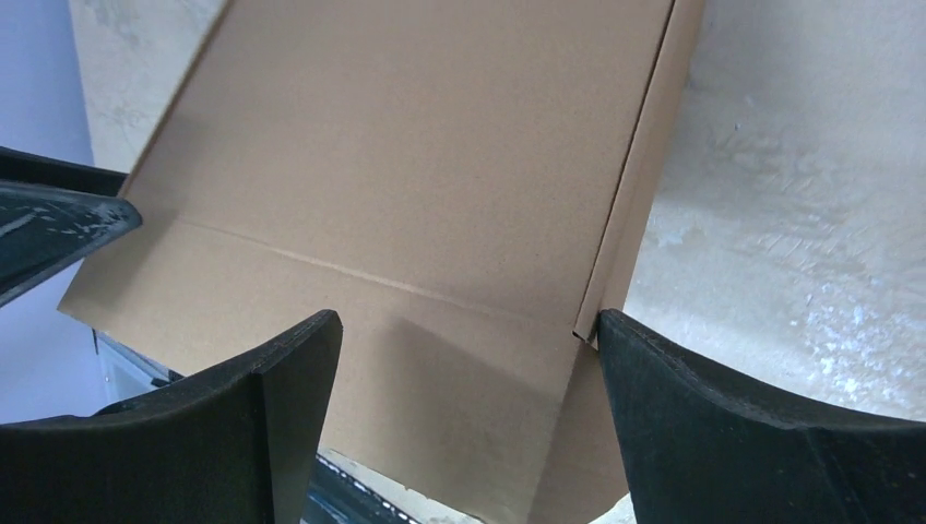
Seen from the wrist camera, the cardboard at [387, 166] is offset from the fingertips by 0.03 m left.
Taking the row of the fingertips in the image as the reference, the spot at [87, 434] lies below it.
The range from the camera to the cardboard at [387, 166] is 0.18 m.
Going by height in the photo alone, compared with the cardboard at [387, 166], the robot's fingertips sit lower.
